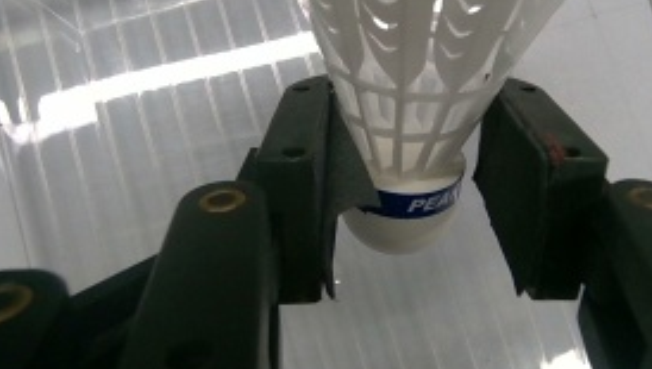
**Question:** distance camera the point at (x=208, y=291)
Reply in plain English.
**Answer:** Measured from the camera, the point at (x=208, y=291) is 6 centimeters away.

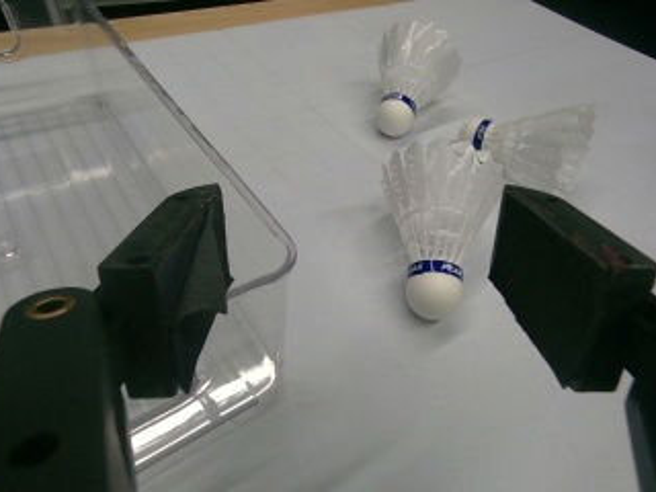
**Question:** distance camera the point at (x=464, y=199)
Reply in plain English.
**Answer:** Measured from the camera, the point at (x=464, y=199) is 30 centimeters away.

